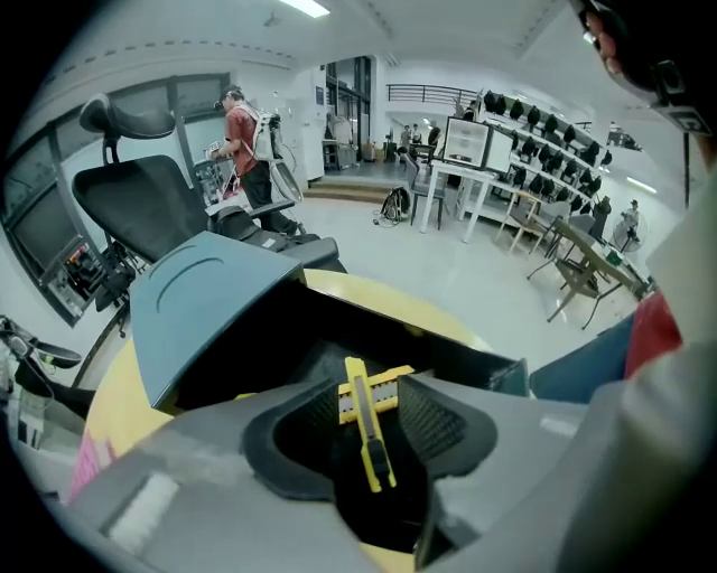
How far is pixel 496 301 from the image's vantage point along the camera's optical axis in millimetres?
1153

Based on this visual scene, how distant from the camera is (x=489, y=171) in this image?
1231 millimetres

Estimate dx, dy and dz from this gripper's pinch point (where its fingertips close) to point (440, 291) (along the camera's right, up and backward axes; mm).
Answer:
(603, 54, -1138)

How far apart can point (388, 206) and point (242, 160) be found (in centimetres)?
163.0

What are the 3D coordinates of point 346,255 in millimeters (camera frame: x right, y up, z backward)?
(-151, 344, -1586)

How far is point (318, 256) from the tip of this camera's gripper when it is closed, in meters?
0.29

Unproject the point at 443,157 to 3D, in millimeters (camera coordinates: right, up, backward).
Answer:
(834, 1399, -1377)

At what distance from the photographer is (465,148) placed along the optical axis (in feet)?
4.15

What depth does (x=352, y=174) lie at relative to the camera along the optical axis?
128.85 inches

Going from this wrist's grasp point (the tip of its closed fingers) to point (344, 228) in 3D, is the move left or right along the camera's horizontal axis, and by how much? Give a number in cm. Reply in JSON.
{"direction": "left", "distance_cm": 22.5}

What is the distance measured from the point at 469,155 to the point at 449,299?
1560mm

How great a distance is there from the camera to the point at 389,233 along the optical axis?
6.048 feet

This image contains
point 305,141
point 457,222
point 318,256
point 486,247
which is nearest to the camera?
point 318,256

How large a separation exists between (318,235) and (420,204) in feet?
5.57

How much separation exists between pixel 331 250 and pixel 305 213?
243.5 centimetres

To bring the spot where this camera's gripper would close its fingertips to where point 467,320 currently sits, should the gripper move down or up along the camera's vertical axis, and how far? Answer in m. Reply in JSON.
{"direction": "down", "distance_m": 0.150}

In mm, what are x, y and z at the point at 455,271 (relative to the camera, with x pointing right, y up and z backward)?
(831, 182, -1395)

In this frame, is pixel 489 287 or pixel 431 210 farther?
pixel 431 210

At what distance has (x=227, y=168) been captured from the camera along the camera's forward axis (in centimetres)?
203.7

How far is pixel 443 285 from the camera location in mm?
1285

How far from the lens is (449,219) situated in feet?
6.91

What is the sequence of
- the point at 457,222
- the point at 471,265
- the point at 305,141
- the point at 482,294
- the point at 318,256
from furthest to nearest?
1. the point at 305,141
2. the point at 457,222
3. the point at 471,265
4. the point at 482,294
5. the point at 318,256

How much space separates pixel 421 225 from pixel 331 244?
5.724 ft

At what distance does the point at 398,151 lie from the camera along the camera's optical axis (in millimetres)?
5256

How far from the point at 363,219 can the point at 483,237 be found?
1554 mm

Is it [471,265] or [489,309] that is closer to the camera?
[489,309]

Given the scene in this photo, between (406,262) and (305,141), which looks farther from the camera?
(305,141)
